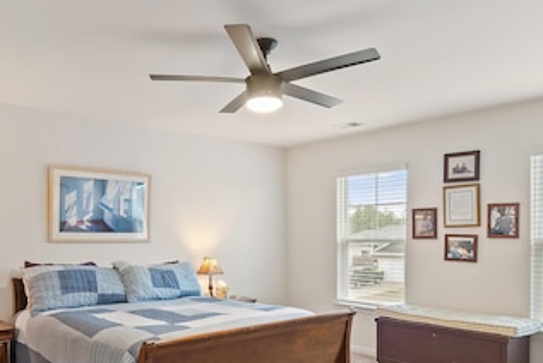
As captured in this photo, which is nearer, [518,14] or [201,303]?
[518,14]

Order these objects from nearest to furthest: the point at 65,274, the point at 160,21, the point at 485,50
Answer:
the point at 160,21 < the point at 485,50 < the point at 65,274

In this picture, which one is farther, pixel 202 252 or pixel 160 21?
pixel 202 252

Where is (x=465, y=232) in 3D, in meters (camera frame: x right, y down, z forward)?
(1.77, 0.49, 4.82)

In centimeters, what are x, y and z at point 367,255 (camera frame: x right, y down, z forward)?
(105, 84, 567)

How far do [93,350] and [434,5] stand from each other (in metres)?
2.58

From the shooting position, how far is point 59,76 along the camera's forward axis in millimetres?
3592

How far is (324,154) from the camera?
612 centimetres

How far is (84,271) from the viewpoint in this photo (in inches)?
164

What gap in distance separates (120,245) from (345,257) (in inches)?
99.1

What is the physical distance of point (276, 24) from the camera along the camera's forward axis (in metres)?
2.84

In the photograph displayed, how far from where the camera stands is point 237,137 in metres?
5.81

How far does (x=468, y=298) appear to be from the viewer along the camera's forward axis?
187 inches

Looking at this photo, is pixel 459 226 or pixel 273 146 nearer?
pixel 459 226

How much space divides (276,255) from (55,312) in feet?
10.1

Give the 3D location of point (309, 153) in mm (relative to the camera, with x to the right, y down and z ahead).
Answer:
(438, -308, 6285)

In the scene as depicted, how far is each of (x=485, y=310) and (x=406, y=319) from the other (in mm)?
699

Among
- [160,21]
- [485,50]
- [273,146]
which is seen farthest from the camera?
[273,146]

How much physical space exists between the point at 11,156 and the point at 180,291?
1.85m

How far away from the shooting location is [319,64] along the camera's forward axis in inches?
108

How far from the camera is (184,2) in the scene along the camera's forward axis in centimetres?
257

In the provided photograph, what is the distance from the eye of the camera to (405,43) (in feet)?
10.4

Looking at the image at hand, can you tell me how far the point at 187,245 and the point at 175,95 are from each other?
1.89 m
